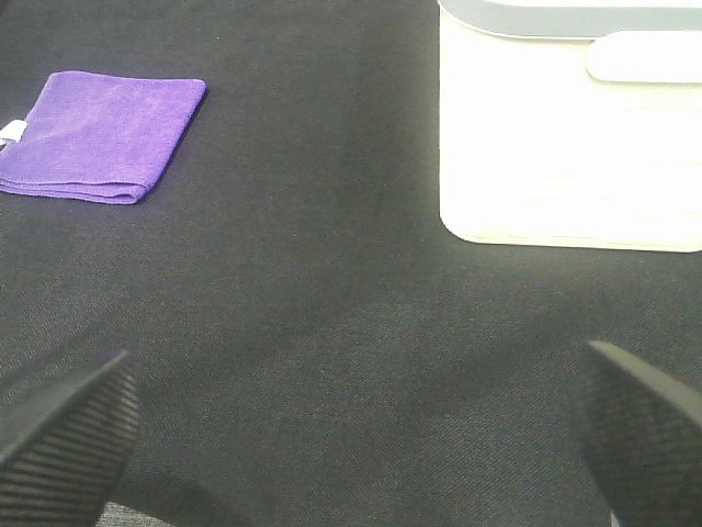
**From where this photo was taken, how far away is point <373, 265> (millimetres)? Format: JSON**
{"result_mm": 430}

**Estimate depth: point <99, 277>. I need it in millimetres. Format: JSON**
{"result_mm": 433}

**Depth comparison between point <98, 58> and point <475, 59>: which is farther? Format: JSON**
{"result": "point <98, 58>"}

**How far into the scene is point <291, 261>, counting from the camera (millimetres)? Format: JSON**
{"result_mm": 436}

**Let me check the distance from point <475, 59> to point <99, 277>. I need it in millimetres. Format: JSON**
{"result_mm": 322}

**How far from the camera would you say point <292, 294> is (millimetres)? Format: JSON**
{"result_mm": 416}

